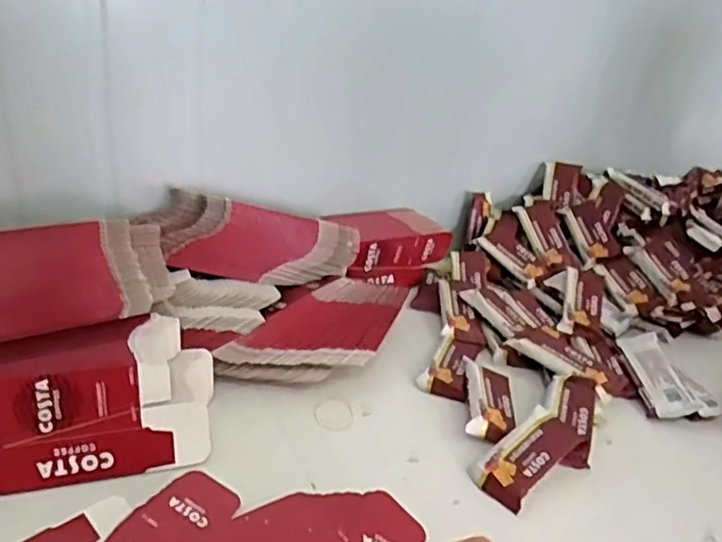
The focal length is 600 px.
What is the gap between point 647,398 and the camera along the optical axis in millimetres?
696

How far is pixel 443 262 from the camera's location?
0.92 m

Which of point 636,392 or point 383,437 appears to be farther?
point 636,392

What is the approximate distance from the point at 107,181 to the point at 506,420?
1.654ft

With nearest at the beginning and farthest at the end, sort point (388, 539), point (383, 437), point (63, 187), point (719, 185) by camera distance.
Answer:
1. point (388, 539)
2. point (383, 437)
3. point (63, 187)
4. point (719, 185)

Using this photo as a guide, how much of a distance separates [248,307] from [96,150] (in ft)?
0.82

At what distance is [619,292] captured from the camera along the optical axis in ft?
2.84

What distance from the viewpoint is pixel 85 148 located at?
64.5cm

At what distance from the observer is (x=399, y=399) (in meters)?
0.64

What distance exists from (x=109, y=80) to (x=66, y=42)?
0.06m

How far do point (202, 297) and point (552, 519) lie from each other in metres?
0.39

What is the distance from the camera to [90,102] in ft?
2.07

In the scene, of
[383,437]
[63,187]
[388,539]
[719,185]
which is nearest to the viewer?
[388,539]

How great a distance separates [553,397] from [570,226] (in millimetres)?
408

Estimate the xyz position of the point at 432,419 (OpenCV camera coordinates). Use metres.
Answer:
(0.072, 0.149, 0.609)

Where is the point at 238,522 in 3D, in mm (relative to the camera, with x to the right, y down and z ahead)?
(-93, 189, 448)

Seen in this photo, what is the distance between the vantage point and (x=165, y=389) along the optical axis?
1.644ft

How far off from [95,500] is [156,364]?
117 millimetres

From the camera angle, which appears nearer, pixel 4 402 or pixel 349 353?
pixel 4 402

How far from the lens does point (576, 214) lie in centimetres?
98.1

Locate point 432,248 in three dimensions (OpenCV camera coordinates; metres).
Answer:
(0.100, -0.032, 0.858)

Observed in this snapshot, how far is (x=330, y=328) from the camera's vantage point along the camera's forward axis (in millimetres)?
657

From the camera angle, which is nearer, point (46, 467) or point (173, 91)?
point (46, 467)
